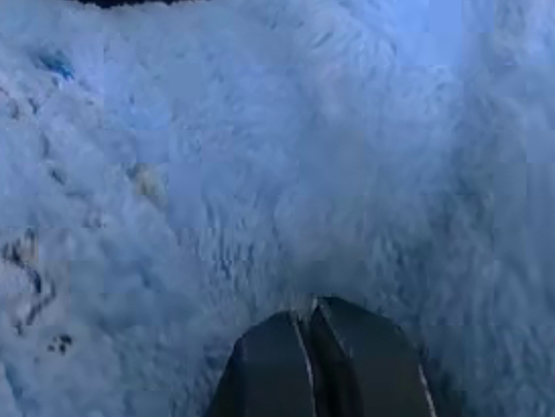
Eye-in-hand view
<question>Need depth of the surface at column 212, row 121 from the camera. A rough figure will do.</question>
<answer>Around 11 cm.</answer>
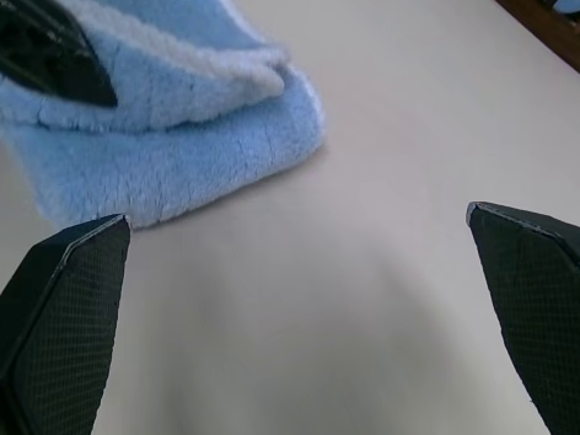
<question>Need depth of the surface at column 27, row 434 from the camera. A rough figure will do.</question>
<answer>Around 6 cm.</answer>
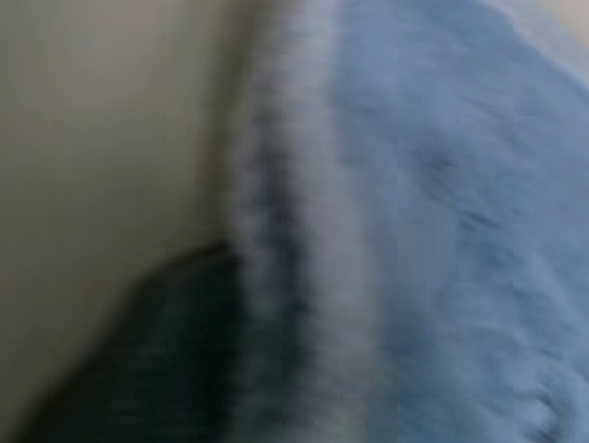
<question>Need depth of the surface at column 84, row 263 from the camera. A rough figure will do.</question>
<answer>Around 8 cm.</answer>
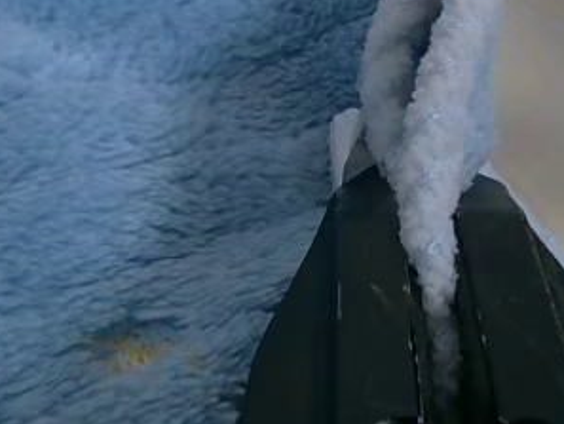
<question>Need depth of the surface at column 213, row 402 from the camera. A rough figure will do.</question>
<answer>Around 8 cm.</answer>
